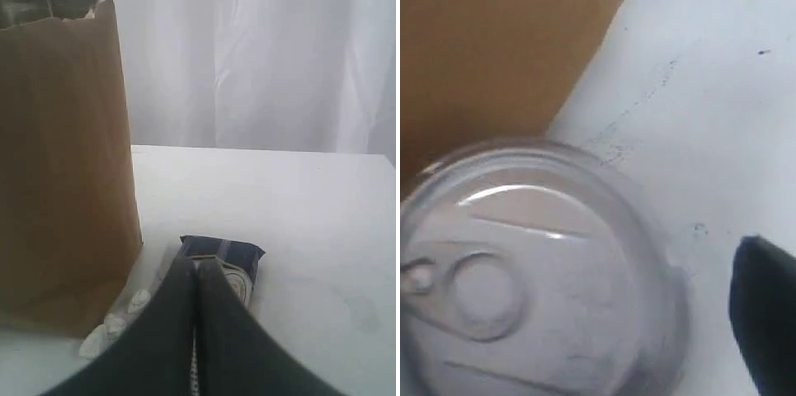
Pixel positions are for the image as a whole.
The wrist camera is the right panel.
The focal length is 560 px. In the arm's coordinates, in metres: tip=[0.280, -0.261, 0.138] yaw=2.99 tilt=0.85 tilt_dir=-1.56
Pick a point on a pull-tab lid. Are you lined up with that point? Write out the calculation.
Pull-tab lid: at (520, 292)
Where the gripper would land if it went straight down: (535, 282)
Error right in the picture ≈ -0.003 m
Error up in the picture ≈ -0.001 m
Picture right, in the arm's axes = (cos(yaw), sin(yaw)) = (cos(2.99), sin(2.99)) = (-0.989, 0.151)
Picture up, in the arm's axes = (-sin(yaw), cos(yaw)) = (-0.151, -0.989)
Move = error right * picture right + error up * picture up = -0.003 * (-0.989, 0.151) + (-0.001) * (-0.151, -0.989) = (0.003, 0.001) m
New position = tip + move = (0.280, -0.261) + (0.003, 0.001) = (0.283, -0.260) m
Length of the move = sqrt(0.003^2 + 0.001^2) = 0.003 m
Lined up (within 0.02 m)? 0.003 < 0.02, so yes
